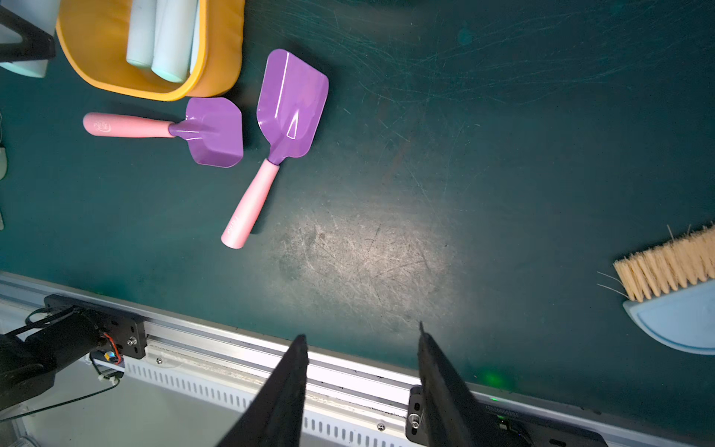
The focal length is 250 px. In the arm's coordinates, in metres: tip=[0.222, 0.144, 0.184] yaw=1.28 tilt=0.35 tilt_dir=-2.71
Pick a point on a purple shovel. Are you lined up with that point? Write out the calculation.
Purple shovel: pixel (294, 89)
Spot straight below the gripper: (398, 227)
Gap right in the image: about -0.106 m
Gap up in the image: about 0.128 m
Image right, in the arm's axes = (cos(yaw), sin(yaw)) = (cos(1.28), sin(1.28)) = (0.287, 0.958)
Image up, in the arm's axes = (-sin(yaw), cos(yaw)) = (-0.958, 0.287)
Move = gap right * image right + gap up * image up = -0.106 * (0.287, 0.958) + 0.128 * (-0.958, 0.287) = (-0.153, -0.065) m
Goal = tip + move = (0.222, 0.144) + (-0.153, -0.065) = (0.069, 0.079) m
Length of the move = sqrt((-0.153)^2 + (-0.065)^2) = 0.166 m
Lined up (within 0.02 m)? 0.166 >= 0.02, so no
